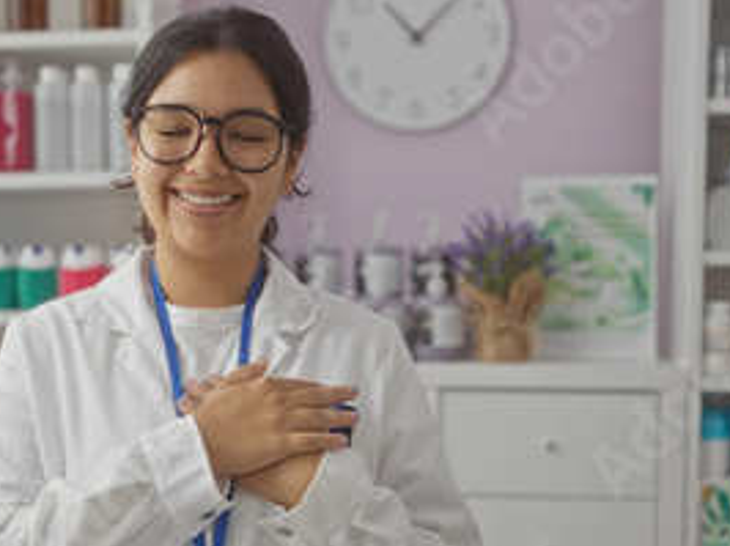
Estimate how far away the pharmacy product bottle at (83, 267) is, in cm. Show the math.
Opposite edges: (71, 244), (71, 294)
Actual size ≈ 10.4 cm
Apparent size = 294 − 244 = 50 px
Focal length ≈ 1200 px
Depth = focal length × actual size ÷ apparent size = 1200 × 10.4 ÷ 50 = 249.6 cm
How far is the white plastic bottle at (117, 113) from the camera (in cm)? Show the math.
Opposite edges: (119, 63), (117, 174)
Actual size ≈ 23.4 cm
Apparent size = √((119 − 117)² + (174 − 63)²) = 111 px
Depth = focal length × actual size ÷ apparent size = 1200 × 23.4 ÷ 111 = 253.0 cm
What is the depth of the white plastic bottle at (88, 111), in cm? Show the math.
Opposite edges: (88, 65), (88, 171)
Actual size ≈ 22.6 cm
Apparent size = 171 − 65 = 106 px
Depth = focal length × actual size ÷ apparent size = 1200 × 22.6 ÷ 106 = 255.8 cm
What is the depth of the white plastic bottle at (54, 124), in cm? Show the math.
Opposite edges: (51, 65), (52, 172)
Actual size ≈ 22.7 cm
Apparent size = √((52 − 51)² + (172 − 65)²) = 107 px
Depth = focal length × actual size ÷ apparent size = 1200 × 22.7 ÷ 107 = 254.6 cm
